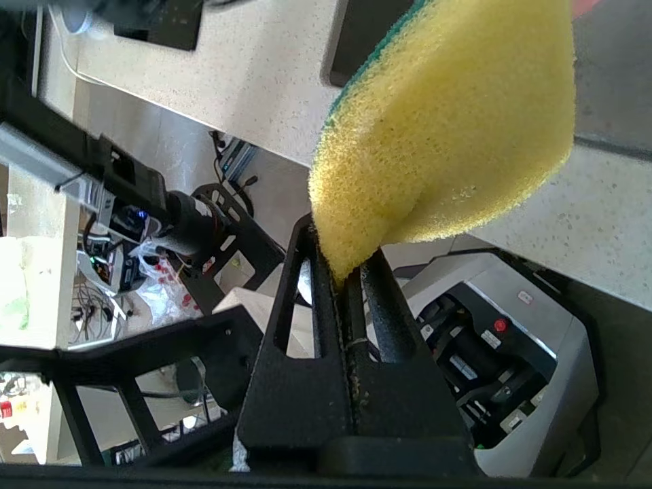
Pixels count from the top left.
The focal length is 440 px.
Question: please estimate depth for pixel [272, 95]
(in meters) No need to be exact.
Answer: around 0.58 m

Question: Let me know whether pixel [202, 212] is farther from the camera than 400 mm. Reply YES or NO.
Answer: YES

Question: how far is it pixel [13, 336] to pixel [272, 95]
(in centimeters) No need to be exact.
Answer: around 138 cm

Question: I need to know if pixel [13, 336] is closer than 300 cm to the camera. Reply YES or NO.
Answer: YES

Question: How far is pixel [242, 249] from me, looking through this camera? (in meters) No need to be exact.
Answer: around 0.65 m

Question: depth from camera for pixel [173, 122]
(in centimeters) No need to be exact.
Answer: around 223 cm

